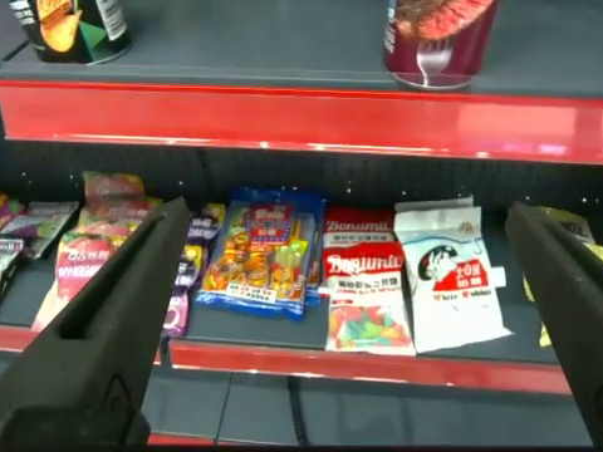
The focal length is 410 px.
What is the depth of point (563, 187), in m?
0.69
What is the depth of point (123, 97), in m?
0.28
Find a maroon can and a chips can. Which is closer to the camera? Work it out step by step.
Maroon can: pixel (439, 29), depth ≈ 23.4 cm
Chips can: pixel (76, 29), depth ≈ 27.4 cm
Compare the depths: 23.4 < 27.4
Answer: maroon can
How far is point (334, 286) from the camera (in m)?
0.61
